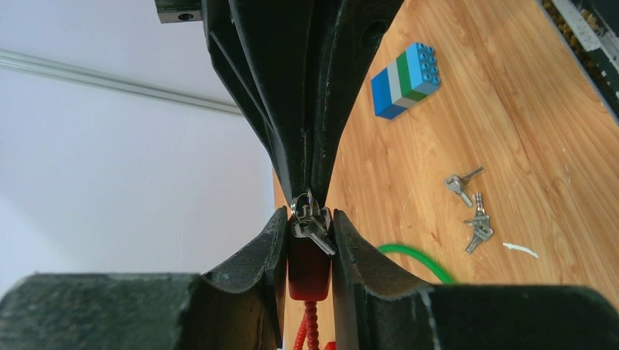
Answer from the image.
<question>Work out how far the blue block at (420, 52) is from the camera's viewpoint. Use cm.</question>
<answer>41.3 centimeters</answer>
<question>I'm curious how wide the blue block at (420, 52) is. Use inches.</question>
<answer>1.4 inches</answer>
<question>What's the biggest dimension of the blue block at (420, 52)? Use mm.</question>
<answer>68 millimeters</answer>
